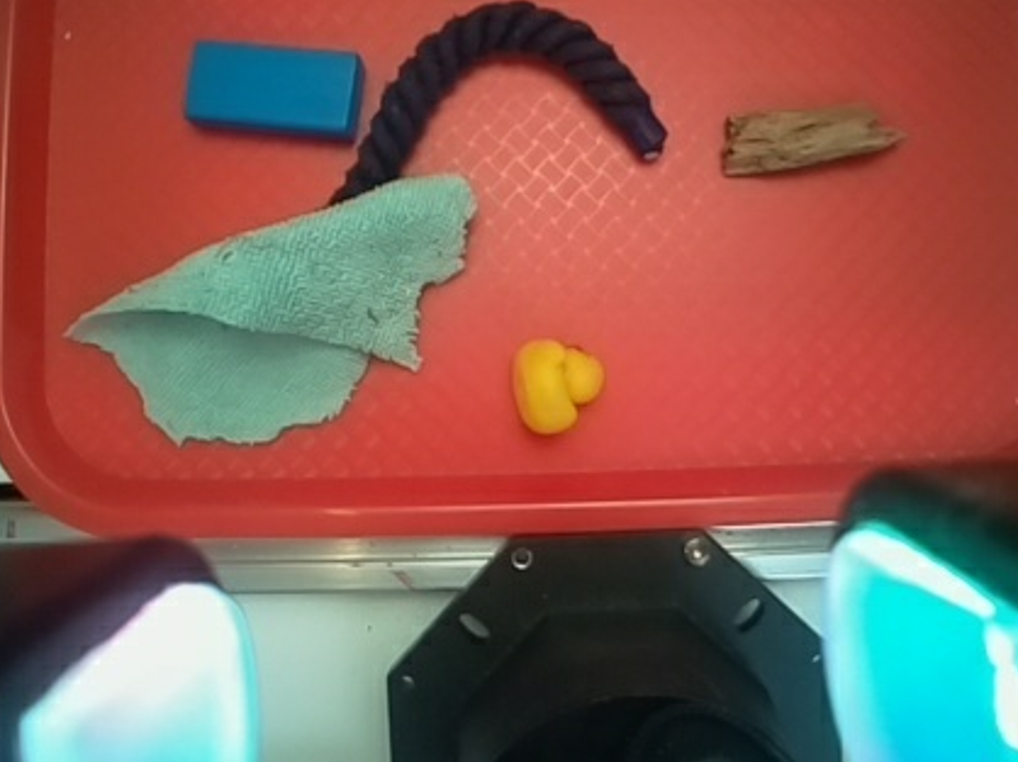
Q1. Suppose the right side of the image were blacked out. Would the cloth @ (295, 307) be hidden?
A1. No.

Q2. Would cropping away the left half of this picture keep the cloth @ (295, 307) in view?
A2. No.

